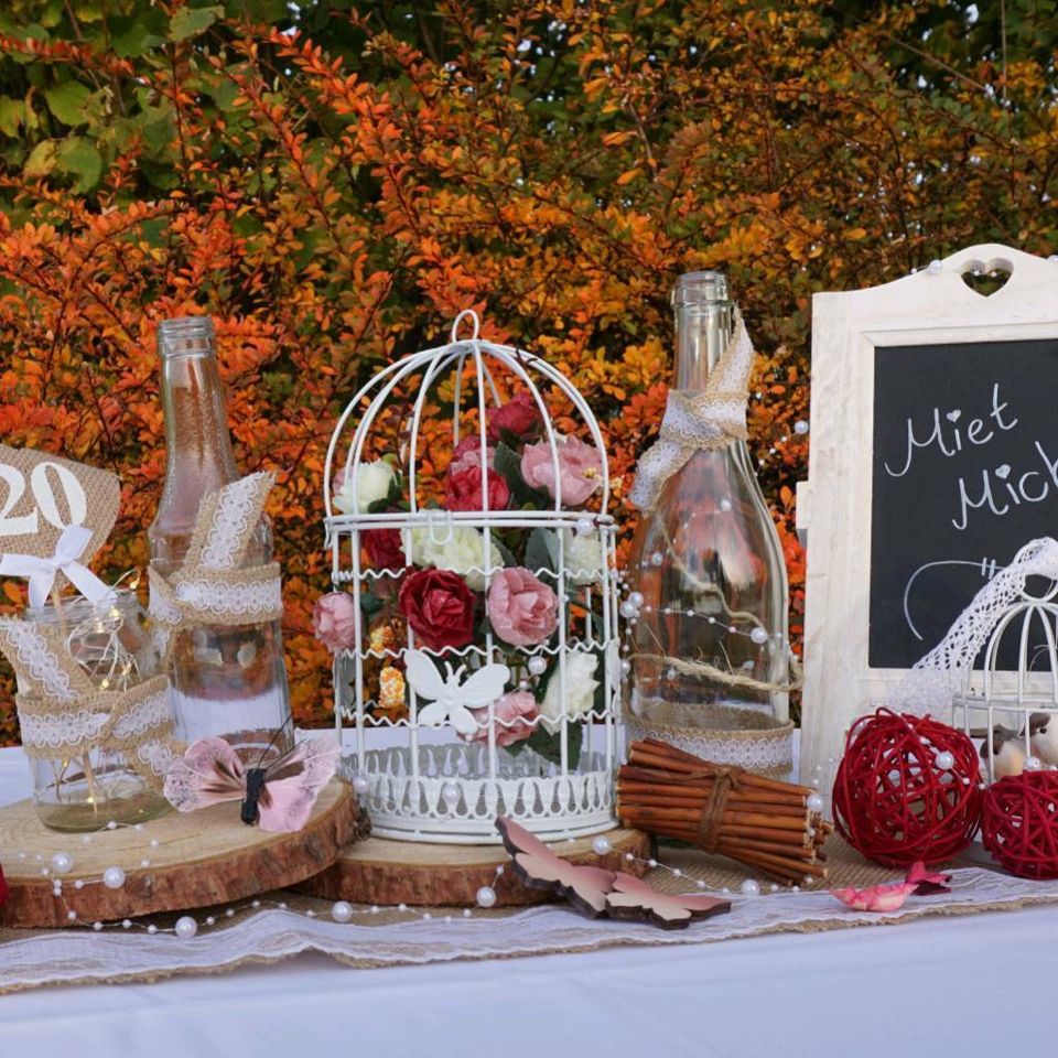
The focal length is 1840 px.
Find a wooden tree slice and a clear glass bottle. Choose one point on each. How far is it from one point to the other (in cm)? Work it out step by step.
Wooden tree slice: pixel (453, 872), depth ≈ 92.9 cm
Clear glass bottle: pixel (708, 560), depth ≈ 112.9 cm
Gap across the image ≈ 21.4 cm
Depth gap = 112.9 - 92.9 = 20.0 cm
Distance = √(gap across the image² + depth gap²) = √(21.4² + 20.0²) = 29.3 cm
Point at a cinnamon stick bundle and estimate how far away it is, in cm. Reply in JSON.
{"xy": [723, 811], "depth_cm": 96.7}
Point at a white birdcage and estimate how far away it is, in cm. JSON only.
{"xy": [453, 709], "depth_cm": 97.2}
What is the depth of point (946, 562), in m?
1.12
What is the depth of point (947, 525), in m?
1.12
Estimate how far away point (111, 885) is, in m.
0.87
